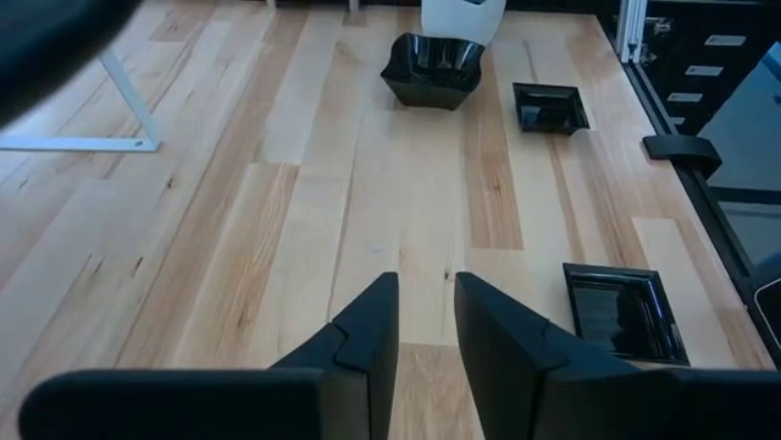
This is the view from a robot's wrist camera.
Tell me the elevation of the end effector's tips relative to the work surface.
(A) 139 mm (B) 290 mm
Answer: (A)
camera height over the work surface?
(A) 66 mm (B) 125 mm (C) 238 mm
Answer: (C)
